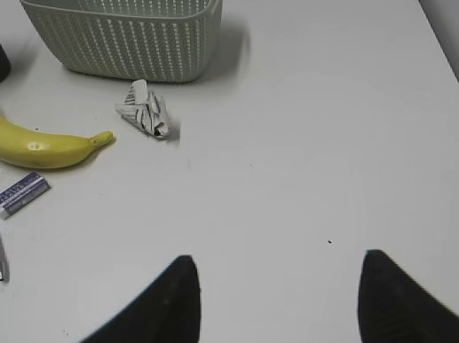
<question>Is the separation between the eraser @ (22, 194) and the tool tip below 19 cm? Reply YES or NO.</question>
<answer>NO</answer>
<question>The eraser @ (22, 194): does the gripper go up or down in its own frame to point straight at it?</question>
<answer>down</answer>
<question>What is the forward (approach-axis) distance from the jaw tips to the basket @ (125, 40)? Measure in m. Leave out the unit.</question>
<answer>0.383</answer>
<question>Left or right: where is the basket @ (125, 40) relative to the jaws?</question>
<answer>left</answer>
